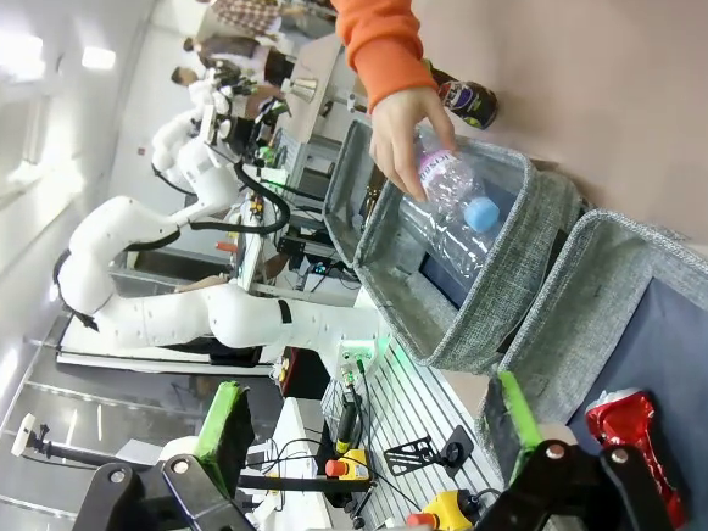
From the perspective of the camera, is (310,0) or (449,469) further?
(310,0)

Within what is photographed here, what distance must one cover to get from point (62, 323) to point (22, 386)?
0.94 metres

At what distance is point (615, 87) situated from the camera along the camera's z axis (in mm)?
372

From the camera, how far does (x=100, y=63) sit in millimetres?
3497

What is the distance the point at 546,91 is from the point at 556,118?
4.6 cm

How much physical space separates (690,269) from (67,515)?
363.5 centimetres

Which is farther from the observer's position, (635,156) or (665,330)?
(635,156)

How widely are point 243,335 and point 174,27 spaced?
4796mm

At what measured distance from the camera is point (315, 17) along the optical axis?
4.21 m

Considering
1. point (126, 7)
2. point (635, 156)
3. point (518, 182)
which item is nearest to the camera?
point (635, 156)

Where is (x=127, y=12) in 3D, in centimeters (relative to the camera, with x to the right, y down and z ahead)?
(-235.5, -263.2, 364.9)

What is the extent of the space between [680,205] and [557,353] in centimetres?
17.1

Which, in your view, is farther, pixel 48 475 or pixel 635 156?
pixel 48 475

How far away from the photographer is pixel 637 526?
69 millimetres

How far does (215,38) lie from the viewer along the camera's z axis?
4.17 m

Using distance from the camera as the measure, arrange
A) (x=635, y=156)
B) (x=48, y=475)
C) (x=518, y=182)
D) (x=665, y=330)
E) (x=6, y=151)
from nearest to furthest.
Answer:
(x=665, y=330) → (x=635, y=156) → (x=518, y=182) → (x=6, y=151) → (x=48, y=475)

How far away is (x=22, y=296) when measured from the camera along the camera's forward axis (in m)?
3.11

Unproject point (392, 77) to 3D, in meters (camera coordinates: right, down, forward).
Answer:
(0.041, -0.198, 0.436)

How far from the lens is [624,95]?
0.36 m

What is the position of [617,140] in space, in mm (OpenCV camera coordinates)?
(257, -122, 368)

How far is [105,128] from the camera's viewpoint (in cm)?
415.3

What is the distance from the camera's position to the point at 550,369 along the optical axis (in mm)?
370

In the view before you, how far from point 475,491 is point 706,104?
2.039 ft
